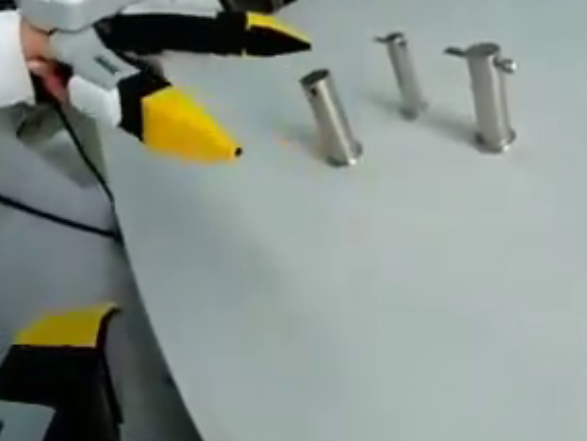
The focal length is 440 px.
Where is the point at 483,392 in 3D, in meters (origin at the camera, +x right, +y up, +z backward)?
(0.071, -0.072, -0.153)

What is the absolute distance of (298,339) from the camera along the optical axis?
20.7cm

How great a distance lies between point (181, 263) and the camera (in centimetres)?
28.1

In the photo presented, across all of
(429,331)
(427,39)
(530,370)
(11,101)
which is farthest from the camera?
(427,39)

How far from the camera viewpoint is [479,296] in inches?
7.23

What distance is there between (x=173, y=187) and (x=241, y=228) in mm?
103

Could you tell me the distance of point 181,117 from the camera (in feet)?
0.572

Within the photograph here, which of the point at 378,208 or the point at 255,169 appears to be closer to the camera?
the point at 378,208

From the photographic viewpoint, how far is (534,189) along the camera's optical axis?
21.0 centimetres

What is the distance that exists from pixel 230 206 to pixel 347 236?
3.87 inches

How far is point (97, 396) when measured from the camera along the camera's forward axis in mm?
80

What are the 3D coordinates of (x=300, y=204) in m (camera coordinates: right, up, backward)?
(0.005, 0.010, -0.279)

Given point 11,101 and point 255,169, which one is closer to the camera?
point 11,101

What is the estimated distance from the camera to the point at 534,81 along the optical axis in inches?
10.73

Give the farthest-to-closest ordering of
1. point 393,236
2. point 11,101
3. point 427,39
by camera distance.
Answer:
point 427,39
point 11,101
point 393,236

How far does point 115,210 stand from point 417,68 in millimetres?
292

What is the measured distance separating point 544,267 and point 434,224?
0.066m

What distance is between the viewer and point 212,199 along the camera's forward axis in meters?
0.320

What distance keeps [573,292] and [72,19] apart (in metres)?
0.285

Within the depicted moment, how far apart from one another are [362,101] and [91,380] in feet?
1.015

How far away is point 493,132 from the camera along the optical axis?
0.234 m

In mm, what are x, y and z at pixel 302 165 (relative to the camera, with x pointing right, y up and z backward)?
(7, 39, -310)

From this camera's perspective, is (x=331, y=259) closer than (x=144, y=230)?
Yes
